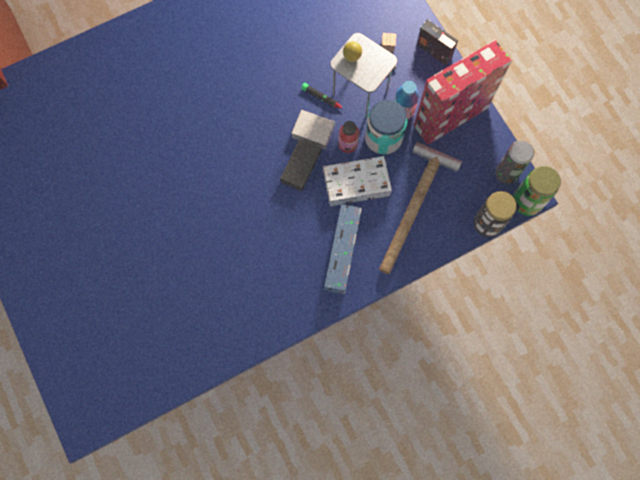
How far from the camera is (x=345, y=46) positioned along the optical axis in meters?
1.530

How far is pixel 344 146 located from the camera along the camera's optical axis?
1623mm

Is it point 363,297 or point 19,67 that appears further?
point 19,67

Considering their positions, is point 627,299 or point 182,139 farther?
point 627,299

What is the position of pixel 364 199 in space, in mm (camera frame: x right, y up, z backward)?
(100, 91, -1617)

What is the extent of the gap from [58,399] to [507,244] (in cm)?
141.8

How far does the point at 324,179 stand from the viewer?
5.368 ft

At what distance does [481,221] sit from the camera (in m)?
1.539

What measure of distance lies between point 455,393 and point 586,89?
3.669 feet

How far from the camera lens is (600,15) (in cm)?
250.9

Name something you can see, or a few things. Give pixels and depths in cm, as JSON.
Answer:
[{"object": "jar", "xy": [385, 127], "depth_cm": 154.7}, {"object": "box", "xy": [461, 91], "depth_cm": 145.9}]

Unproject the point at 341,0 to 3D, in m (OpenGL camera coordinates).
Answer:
(0.052, 0.585, -1.762)

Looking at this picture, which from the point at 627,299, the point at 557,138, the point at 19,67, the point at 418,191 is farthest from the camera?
the point at 557,138

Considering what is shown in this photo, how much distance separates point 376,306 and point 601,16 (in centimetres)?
129.8

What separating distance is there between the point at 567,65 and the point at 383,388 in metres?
1.261

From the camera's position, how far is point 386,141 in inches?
62.08

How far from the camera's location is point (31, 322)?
5.085 ft

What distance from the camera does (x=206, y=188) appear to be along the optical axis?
1631 millimetres
